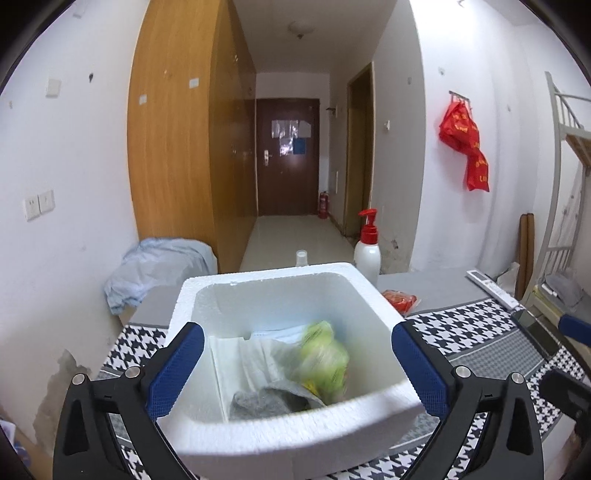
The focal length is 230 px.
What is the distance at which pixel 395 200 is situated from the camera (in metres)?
1.57

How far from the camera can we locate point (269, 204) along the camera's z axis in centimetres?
379.2

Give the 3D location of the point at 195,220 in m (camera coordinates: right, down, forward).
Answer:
(-0.629, -0.222, 1.297)

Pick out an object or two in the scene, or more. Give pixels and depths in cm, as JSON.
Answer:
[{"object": "foam box", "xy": [281, 436], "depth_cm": 8.1}]

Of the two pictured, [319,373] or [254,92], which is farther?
[254,92]

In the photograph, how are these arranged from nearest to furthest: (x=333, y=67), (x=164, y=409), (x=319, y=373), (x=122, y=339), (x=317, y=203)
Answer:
(x=164, y=409), (x=319, y=373), (x=122, y=339), (x=333, y=67), (x=317, y=203)

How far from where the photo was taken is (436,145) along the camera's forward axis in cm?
108.2

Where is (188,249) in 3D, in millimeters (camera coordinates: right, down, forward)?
(-639, -42, 1225)

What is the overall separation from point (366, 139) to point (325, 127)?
4.060 ft

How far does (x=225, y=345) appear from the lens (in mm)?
213

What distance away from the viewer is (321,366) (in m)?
0.18

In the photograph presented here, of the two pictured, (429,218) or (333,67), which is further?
(333,67)

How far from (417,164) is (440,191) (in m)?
0.22

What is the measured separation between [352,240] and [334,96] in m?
2.27

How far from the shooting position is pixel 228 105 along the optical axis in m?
1.47

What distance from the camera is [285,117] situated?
320.4 cm

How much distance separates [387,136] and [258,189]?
2.54 m

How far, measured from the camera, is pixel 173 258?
1129 millimetres
